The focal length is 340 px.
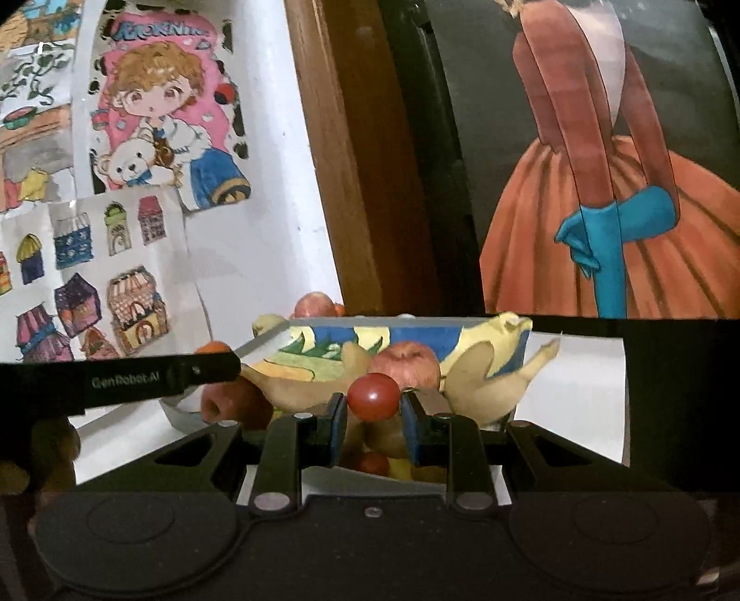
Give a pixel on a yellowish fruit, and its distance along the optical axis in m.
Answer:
(268, 323), 0.516 m

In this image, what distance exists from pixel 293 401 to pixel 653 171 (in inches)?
26.20

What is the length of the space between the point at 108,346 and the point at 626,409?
0.550 m

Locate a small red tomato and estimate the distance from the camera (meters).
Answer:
(374,397), 0.139 meters

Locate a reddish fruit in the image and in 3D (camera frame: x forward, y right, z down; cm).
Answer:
(236, 401), at (27.1, -11.6, 7.0)

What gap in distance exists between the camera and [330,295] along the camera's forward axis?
0.618m

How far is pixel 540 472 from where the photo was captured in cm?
6.2

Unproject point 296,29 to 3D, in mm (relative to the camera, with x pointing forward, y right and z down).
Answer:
(429, -132, -498)

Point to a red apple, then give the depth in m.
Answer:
(410, 364), 0.289 m

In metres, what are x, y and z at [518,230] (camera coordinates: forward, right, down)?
(0.608, 0.278, -0.168)

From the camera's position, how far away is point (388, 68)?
0.559 meters

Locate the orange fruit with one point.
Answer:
(214, 348)

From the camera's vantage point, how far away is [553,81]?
1.473 ft

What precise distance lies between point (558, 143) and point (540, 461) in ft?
2.058

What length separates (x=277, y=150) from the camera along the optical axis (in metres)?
0.539

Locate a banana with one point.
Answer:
[485, 389]

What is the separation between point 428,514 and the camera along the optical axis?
0.172 feet

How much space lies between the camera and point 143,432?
0.337m

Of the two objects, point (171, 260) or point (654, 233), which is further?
point (654, 233)

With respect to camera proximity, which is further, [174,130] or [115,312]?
[174,130]

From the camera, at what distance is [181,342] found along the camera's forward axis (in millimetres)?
420

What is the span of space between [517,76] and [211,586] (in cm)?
71.5

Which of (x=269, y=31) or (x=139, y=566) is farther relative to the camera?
(x=269, y=31)
